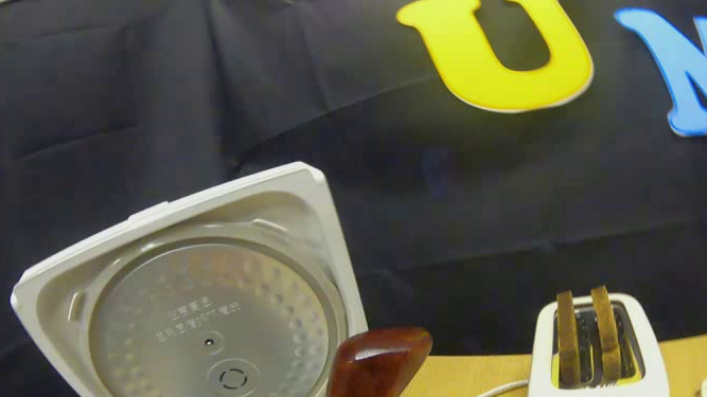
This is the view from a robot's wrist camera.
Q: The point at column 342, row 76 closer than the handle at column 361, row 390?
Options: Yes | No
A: No
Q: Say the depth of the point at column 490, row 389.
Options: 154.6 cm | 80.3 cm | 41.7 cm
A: 41.7 cm
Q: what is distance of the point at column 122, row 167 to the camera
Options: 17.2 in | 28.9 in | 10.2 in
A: 28.9 in
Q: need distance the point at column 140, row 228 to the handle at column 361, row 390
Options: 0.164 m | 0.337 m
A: 0.164 m
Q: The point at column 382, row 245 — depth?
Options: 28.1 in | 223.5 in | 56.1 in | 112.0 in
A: 28.1 in
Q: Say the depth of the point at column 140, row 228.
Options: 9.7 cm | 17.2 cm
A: 17.2 cm
